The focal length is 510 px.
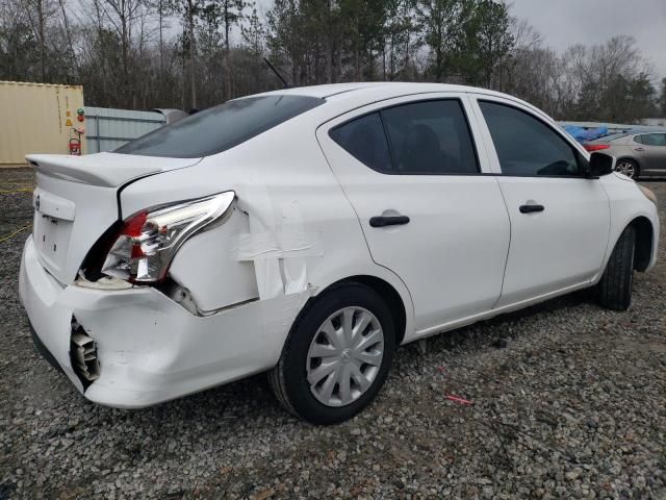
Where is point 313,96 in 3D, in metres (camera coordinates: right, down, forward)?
(-0.09, -0.75, 2.51)

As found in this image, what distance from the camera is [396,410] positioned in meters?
2.49

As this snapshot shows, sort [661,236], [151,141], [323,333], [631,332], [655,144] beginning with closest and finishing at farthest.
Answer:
[323,333] < [151,141] < [631,332] < [661,236] < [655,144]

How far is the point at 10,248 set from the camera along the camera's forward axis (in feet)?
18.2

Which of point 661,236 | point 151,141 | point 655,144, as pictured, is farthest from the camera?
point 655,144

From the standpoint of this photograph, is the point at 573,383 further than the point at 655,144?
No

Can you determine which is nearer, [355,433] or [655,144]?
[355,433]

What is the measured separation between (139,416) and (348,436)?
0.99 metres

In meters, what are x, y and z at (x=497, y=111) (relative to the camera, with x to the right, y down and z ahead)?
(0.98, -0.82, 3.07)

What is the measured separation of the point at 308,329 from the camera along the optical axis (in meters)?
2.11

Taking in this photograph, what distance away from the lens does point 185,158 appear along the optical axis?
207cm

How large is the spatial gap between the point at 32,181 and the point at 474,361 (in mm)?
13048

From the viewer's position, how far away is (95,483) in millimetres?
1983

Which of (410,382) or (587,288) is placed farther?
(587,288)

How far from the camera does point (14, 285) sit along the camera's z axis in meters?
4.27

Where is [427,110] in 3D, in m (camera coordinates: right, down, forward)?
(0.50, -0.73, 2.72)

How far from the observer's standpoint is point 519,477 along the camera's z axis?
2051mm

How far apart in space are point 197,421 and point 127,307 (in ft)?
2.84

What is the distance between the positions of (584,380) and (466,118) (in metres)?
1.58

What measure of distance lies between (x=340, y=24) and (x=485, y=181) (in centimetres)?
3197

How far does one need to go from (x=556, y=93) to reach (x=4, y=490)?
53.1 meters

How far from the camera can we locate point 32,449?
7.14 ft

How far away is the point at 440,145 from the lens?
8.93 ft
